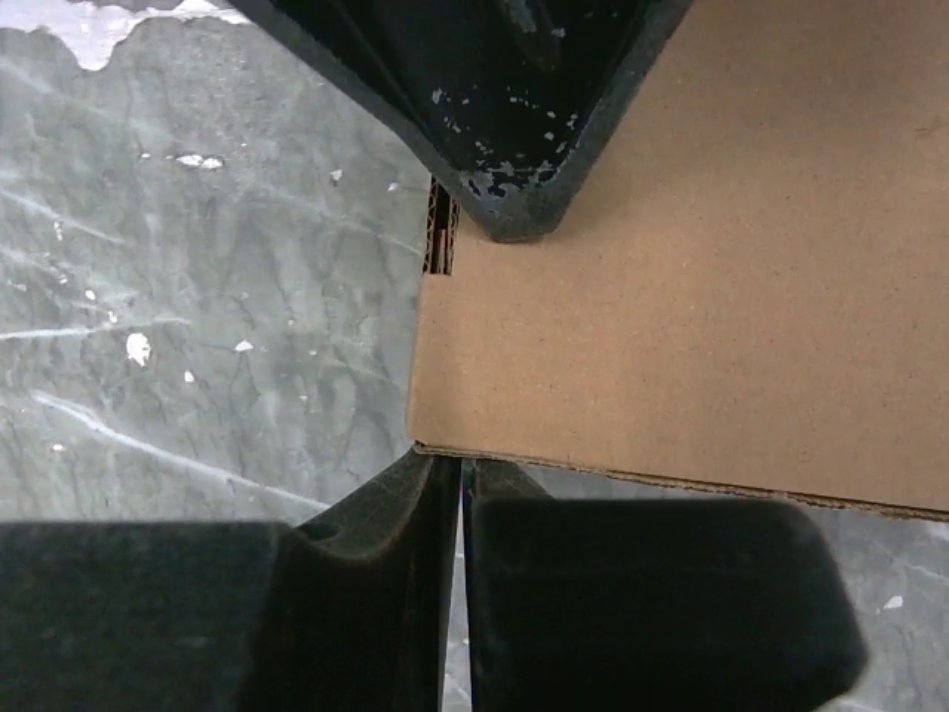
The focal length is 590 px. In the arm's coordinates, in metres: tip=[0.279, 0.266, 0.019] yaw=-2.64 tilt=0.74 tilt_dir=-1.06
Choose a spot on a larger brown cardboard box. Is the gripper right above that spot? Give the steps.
Larger brown cardboard box: at (727, 322)
Where the gripper would land: (474, 408)
Gap right in the picture ≈ 0.046 m
Gap up in the picture ≈ 0.028 m
Picture right, in the arm's axes = (cos(yaw), sin(yaw)) = (cos(-2.64), sin(-2.64)) = (-0.877, -0.481)
Picture up, in the arm's axes = (-sin(yaw), cos(yaw)) = (0.481, -0.877)
Move = gap right × picture right + gap up × picture up = 0.046 × (-0.877, -0.481) + 0.028 × (0.481, -0.877) = (-0.027, -0.047) m
Goal = tip + move = (0.279, 0.266) + (-0.027, -0.047) = (0.252, 0.219) m
Length of the move = √((-0.027)² + (-0.047)²) = 0.054 m
Lined up (within 0.02 m)? 0.054 ≥ 0.02, so no
